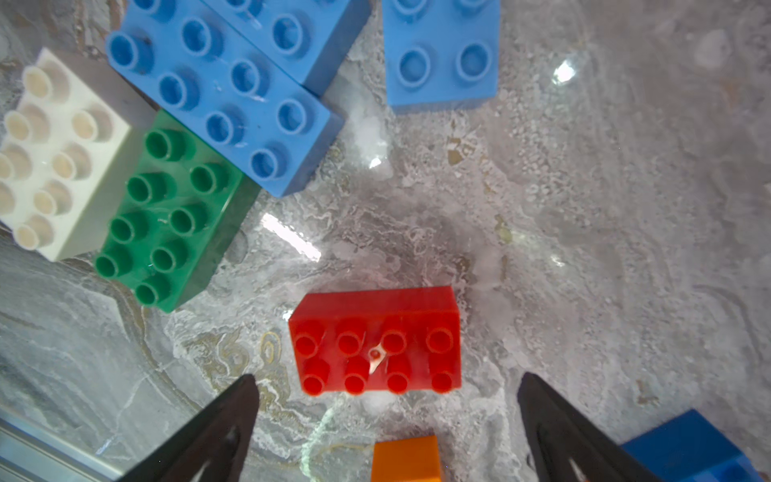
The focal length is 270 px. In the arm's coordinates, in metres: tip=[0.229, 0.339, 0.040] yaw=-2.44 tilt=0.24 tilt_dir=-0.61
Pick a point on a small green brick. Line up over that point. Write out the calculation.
Small green brick: at (188, 199)
Going straight down, the gripper lands at: (388, 379)
Offset right in the image ≈ -0.069 m
Offset up in the image ≈ 0.061 m
Image right, in the arm's axes = (cos(yaw), sin(yaw)) = (cos(-2.44), sin(-2.44)) = (-0.764, -0.645)
Image up, in the arm's axes = (-sin(yaw), cos(yaw)) = (0.645, -0.764)
Move = offset right × image right + offset up × image up = -0.069 × (-0.764, -0.645) + 0.061 × (0.645, -0.764) = (0.092, -0.002) m
New position = tip + move = (0.229, 0.339) + (0.092, -0.002) = (0.321, 0.337) m
Length of the move = √(0.092² + (-0.002)²) = 0.092 m
Lined up to begin with (within 0.02 m)? 0.092 ≥ 0.02, so no
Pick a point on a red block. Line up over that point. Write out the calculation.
Red block: at (389, 333)
Going straight down, the gripper lands at: (388, 379)
Offset right in the image ≈ 0.000 m
Offset up in the image ≈ 0.017 m
Image right, in the arm's axes = (cos(yaw), sin(yaw)) = (cos(-2.44), sin(-2.44)) = (-0.764, -0.645)
Image up, in the arm's axes = (-sin(yaw), cos(yaw)) = (0.645, -0.764)
Move = offset right × image right + offset up × image up = 0.000 × (-0.764, -0.645) + 0.017 × (0.645, -0.764) = (0.011, -0.013) m
New position = tip + move = (0.229, 0.339) + (0.011, -0.013) = (0.240, 0.326) m
Length of the move = √(0.011² + (-0.013)²) = 0.017 m
Lined up to begin with (within 0.02 m)? 0.017 < 0.02, so yes
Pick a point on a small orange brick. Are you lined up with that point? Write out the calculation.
Small orange brick: at (405, 460)
Going straight down, the gripper lands at: (388, 379)
Offset right in the image ≈ 0.007 m
Offset up in the image ≈ -0.053 m
Image right, in the arm's axes = (cos(yaw), sin(yaw)) = (cos(-2.44), sin(-2.44)) = (-0.764, -0.645)
Image up, in the arm's axes = (-sin(yaw), cos(yaw)) = (0.645, -0.764)
Move = offset right × image right + offset up × image up = 0.007 × (-0.764, -0.645) + (-0.053) × (0.645, -0.764) = (-0.040, 0.036) m
New position = tip + move = (0.229, 0.339) + (-0.040, 0.036) = (0.189, 0.375) m
Length of the move = √((-0.040)² + 0.036²) = 0.054 m
Lined up (within 0.02 m)? 0.054 ≥ 0.02, so no
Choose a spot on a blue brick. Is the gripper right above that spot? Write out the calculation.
Blue brick: at (175, 49)
Going straight down, the gripper lands at: (388, 379)
Offset right in the image ≈ -0.064 m
Offset up in the image ≈ 0.102 m
Image right, in the arm's axes = (cos(yaw), sin(yaw)) = (cos(-2.44), sin(-2.44)) = (-0.764, -0.645)
Image up, in the arm's axes = (-sin(yaw), cos(yaw)) = (0.645, -0.764)
Move = offset right × image right + offset up × image up = -0.064 × (-0.764, -0.645) + 0.102 × (0.645, -0.764) = (0.115, -0.037) m
New position = tip + move = (0.229, 0.339) + (0.115, -0.037) = (0.344, 0.302) m
Length of the move = √(0.115² + (-0.037)²) = 0.121 m
Lined up (within 0.02 m)? 0.121 ≥ 0.02, so no
